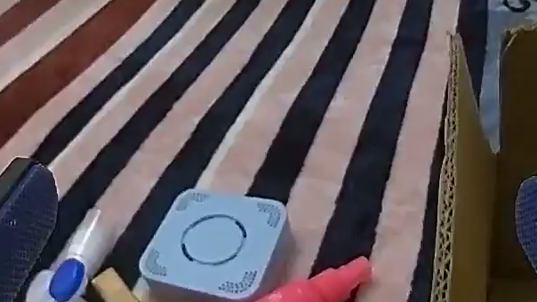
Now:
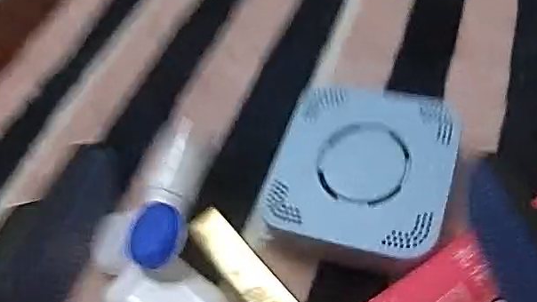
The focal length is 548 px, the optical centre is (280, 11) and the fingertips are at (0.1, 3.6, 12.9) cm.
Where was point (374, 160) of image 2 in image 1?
[221, 237]
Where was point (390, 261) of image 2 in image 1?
out of view
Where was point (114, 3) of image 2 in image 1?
[54, 130]
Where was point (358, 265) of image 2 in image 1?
out of view
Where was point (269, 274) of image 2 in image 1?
out of view
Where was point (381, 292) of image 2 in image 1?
out of view
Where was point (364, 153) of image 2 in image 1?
[215, 232]
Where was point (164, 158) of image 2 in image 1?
[80, 236]
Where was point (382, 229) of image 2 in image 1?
[220, 280]
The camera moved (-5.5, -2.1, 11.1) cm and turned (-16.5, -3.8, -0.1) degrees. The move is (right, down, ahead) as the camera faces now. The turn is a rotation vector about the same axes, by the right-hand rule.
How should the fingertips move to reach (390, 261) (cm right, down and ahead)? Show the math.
Same point in image 1: out of view, so can't triangulate
Depth by eye ≈ 19.7 cm
Right of the camera ≈ 4.3 cm
Down from the camera ≈ 9.9 cm
Offset = (right, down, depth) - fingertips = (4.3, 9.9, 19.7) - (0.1, 3.6, 12.9) = (4.2, 6.3, 6.8) cm
Is that point where the fingertips would close? no
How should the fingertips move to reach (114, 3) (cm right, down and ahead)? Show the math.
Same point in image 1: (54, 130)
Lens distortion: too large to triangulate
Depth by eye ≈ 36.9 cm
Right of the camera ≈ -11.6 cm
Down from the camera ≈ -0.5 cm
Offset = (right, down, depth) - fingertips = (-11.6, -0.5, 36.9) - (0.1, 3.6, 12.9) = (-11.7, -4.1, 24.0) cm
Is that point where the fingertips would close? no
